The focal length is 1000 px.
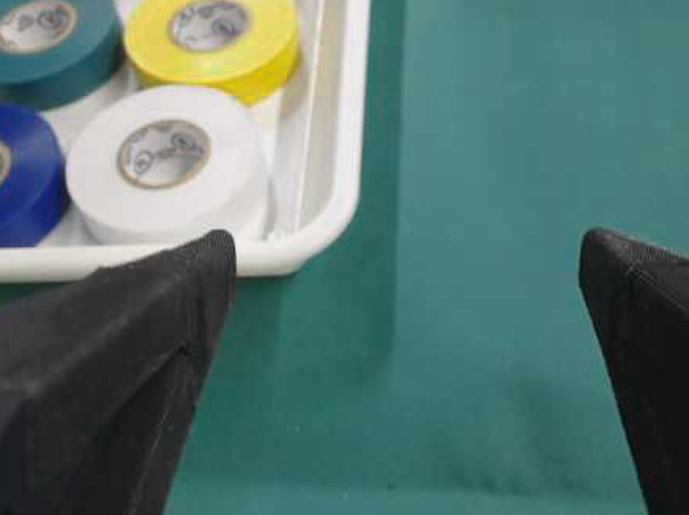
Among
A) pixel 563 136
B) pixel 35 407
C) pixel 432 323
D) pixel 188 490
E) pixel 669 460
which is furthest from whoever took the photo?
pixel 563 136

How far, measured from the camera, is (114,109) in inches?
15.87

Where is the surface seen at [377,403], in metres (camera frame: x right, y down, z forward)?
(0.011, 0.048, 0.332)

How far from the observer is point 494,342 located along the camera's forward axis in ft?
1.123

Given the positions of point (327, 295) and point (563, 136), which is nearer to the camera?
point (327, 295)

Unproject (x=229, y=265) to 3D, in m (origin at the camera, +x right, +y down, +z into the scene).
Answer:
(-0.020, 0.001, 0.172)

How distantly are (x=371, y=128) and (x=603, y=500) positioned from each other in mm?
178

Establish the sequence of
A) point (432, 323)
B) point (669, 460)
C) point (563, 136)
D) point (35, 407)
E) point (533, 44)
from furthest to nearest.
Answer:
point (533, 44)
point (563, 136)
point (432, 323)
point (669, 460)
point (35, 407)

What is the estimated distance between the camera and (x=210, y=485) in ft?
1.051

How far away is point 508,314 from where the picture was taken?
34.9cm

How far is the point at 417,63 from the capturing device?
43.2 centimetres

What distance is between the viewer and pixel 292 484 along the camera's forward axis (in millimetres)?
318

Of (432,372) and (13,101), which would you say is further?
(13,101)

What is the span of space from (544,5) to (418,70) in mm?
69

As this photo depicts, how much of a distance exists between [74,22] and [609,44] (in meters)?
0.233

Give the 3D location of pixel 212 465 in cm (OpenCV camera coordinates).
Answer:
(-4.2, 6.6, 32.5)

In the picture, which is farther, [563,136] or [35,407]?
[563,136]

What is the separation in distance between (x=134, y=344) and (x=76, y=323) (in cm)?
1.2

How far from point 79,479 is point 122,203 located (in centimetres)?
25.0

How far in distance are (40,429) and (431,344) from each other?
24.9 cm

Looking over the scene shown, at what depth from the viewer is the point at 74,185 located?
14.97 inches

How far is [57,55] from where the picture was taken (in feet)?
1.393

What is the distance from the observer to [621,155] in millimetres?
388
